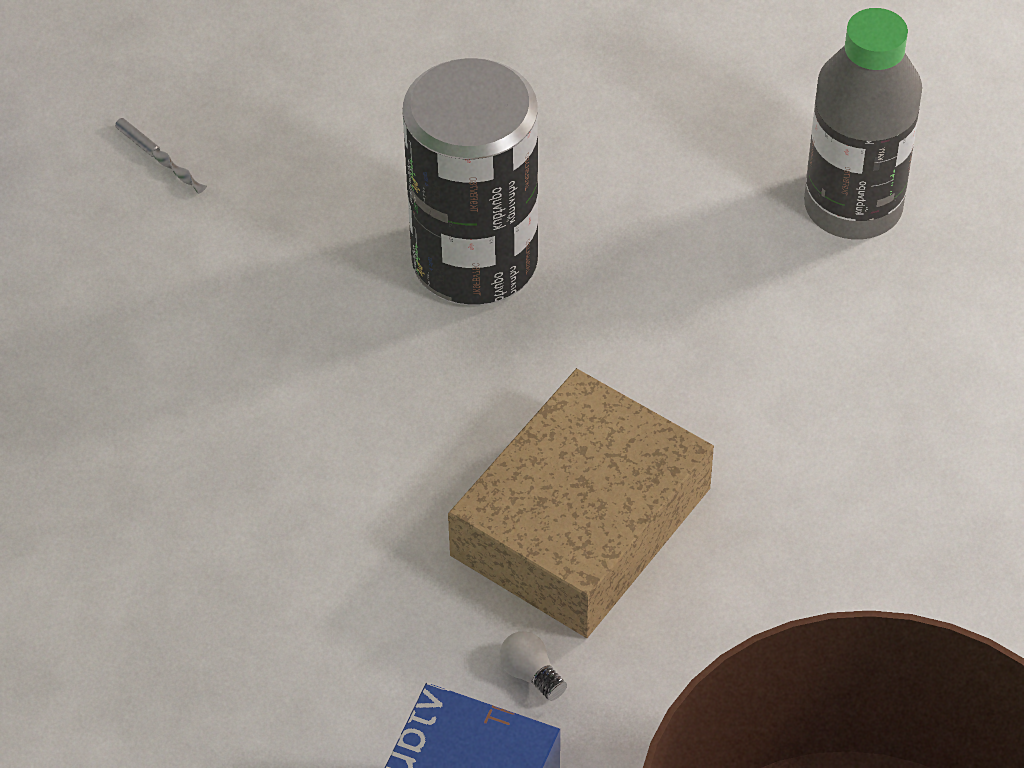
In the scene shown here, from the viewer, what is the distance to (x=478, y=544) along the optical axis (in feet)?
4.27

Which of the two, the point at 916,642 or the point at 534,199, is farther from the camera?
the point at 534,199

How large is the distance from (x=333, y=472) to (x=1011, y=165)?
0.41 m

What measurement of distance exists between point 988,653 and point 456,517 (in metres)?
0.27

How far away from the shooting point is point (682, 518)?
1.33 metres

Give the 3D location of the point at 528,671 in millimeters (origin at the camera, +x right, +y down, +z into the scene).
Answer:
(8, 133, 1271)

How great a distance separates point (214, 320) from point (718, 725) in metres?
0.37

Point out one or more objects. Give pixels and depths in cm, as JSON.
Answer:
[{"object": "box", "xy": [580, 502], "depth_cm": 130.1}, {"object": "bottle", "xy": [863, 129], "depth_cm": 137.7}]

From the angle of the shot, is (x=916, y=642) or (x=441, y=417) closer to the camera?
(x=916, y=642)

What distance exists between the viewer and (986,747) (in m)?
1.22

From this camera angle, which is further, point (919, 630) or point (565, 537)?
point (565, 537)

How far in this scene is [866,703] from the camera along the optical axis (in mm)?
1225

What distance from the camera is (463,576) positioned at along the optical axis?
4.336 feet

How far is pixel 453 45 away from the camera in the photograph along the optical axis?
153.2 centimetres

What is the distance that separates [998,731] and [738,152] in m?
0.41

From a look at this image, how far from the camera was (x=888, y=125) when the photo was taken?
1376 mm

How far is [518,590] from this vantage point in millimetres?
1308

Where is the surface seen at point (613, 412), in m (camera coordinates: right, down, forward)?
(0.049, 0.014, 1.332)
